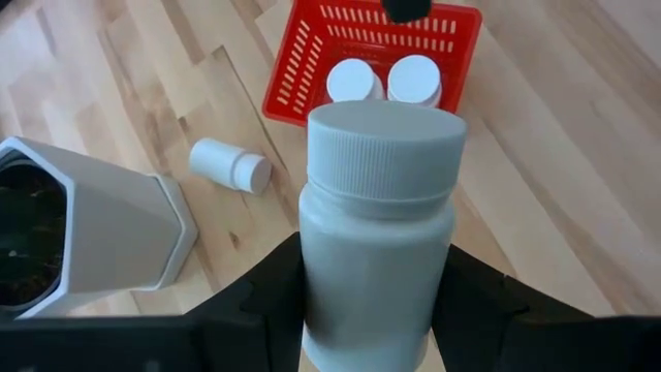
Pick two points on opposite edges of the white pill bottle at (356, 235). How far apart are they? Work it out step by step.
Physical size ≈ 3.4 cm
Edges: (300, 229), (449, 246)
Size in pixels = √((449 - 300)² + (246 - 229)²) = 150 px
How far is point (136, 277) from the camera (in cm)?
29.3
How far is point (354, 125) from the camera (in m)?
0.067
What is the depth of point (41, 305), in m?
0.223
